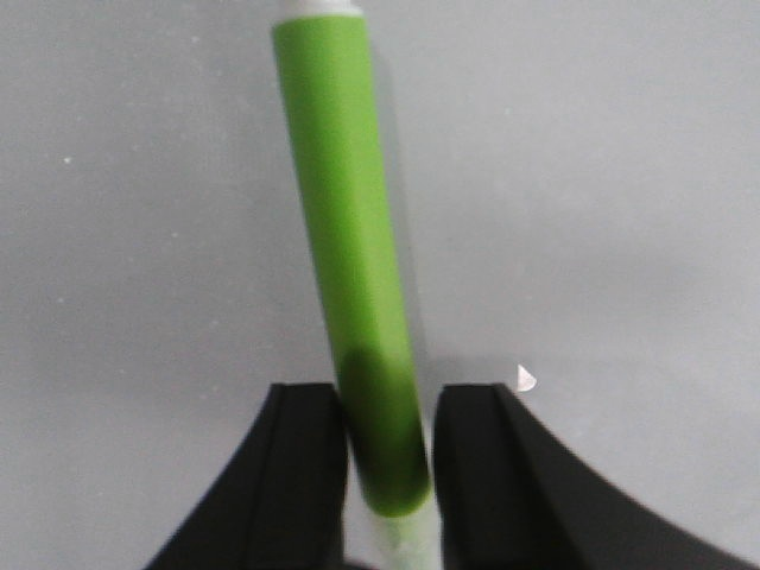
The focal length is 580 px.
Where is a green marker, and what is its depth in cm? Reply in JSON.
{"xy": [321, 35], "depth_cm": 8.5}
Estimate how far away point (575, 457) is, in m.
0.09
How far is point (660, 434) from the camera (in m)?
0.14
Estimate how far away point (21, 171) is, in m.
0.12
